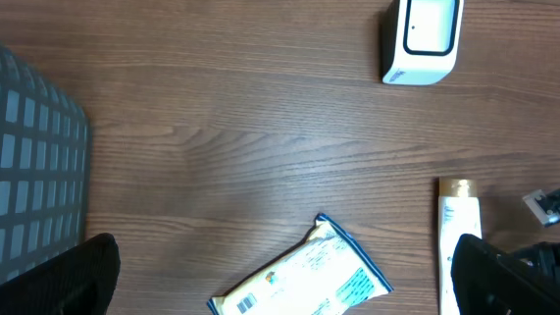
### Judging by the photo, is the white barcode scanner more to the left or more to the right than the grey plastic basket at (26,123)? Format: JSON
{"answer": "right"}

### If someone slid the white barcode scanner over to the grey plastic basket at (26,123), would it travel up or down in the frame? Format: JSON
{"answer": "down"}

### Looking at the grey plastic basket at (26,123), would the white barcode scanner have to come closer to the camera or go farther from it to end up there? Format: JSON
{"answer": "closer"}

